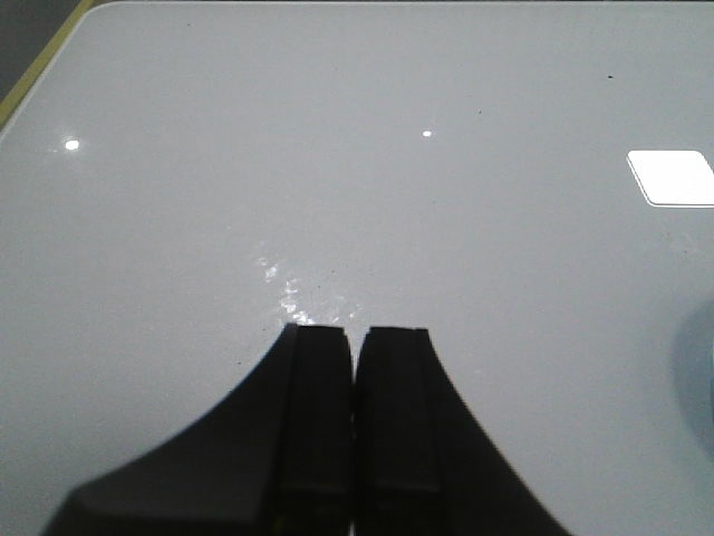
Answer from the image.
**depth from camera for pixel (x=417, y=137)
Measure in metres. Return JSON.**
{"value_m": 0.54}

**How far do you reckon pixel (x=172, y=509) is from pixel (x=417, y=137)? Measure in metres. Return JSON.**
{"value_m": 0.50}

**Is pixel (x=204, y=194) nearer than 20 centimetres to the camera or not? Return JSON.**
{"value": false}

